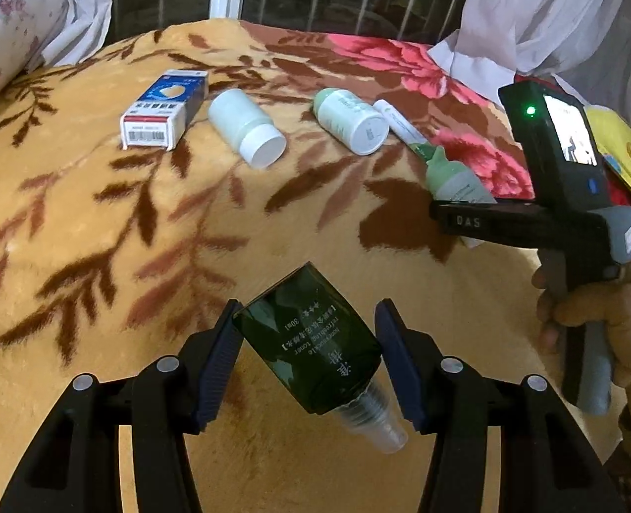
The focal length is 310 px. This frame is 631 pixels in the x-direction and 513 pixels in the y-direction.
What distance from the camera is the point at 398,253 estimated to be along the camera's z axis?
228 mm

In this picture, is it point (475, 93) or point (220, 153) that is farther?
point (475, 93)

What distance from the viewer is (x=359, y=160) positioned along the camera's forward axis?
27.0 centimetres

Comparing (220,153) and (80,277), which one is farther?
(220,153)

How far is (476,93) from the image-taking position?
0.44 metres

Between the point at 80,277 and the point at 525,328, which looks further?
the point at 525,328

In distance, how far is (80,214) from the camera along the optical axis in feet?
0.56

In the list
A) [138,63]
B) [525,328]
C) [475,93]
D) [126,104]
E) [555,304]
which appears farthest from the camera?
[475,93]

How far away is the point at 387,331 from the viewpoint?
0.10 meters

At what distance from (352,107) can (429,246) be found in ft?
0.46

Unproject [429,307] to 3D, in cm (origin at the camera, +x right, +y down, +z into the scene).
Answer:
(8.0, 3.7, 20.3)

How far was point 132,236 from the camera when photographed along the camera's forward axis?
0.18m

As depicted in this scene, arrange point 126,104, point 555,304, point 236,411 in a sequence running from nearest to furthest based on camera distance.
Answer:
point 236,411, point 555,304, point 126,104

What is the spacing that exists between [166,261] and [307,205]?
112 millimetres

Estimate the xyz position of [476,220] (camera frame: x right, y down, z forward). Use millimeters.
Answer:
(99, -21, 168)

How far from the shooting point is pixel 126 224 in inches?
7.14

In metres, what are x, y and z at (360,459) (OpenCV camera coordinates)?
(0.021, 0.094, 0.117)

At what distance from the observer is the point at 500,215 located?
0.493ft

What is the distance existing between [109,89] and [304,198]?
0.951 feet

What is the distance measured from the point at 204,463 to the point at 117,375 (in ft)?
0.21

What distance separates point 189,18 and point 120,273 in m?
0.60

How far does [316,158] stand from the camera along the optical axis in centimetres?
25.8

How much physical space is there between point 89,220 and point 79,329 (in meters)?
0.08
